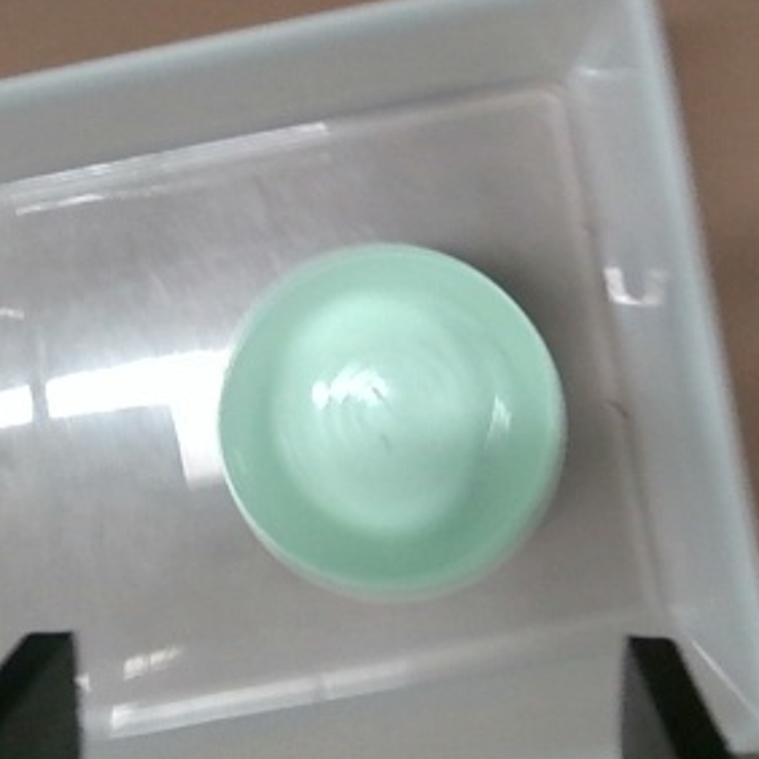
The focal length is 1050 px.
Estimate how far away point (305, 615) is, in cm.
40.8
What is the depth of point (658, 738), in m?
0.127
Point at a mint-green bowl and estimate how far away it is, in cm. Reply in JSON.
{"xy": [391, 396], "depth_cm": 40.5}
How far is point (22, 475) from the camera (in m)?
0.408
